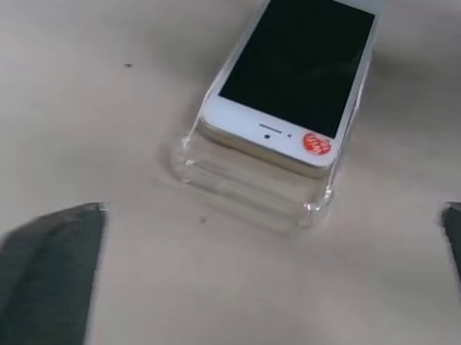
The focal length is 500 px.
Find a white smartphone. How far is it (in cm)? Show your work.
Position in the image: (282, 98)
Edge pixels: (237, 46), (359, 91)
Size in pixels = √((359 − 237)² + (91 − 46)²) = 130 px
True size ≈ 5.5 cm
Distance = focal length × true size ÷ size in pixels = 500 × 5.5 ÷ 130 = 21.2 cm
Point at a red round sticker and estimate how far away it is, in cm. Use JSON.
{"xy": [315, 144], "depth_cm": 18.7}
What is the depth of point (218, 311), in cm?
14.4
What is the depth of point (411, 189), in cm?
19.3
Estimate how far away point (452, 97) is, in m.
0.24
